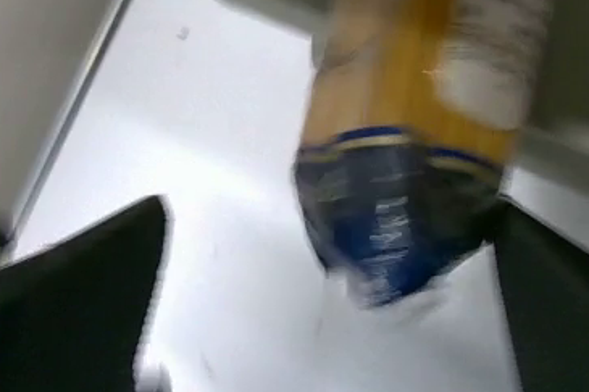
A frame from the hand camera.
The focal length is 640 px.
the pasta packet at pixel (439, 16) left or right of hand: Right.
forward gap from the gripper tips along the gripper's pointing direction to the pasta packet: 11 millimeters.
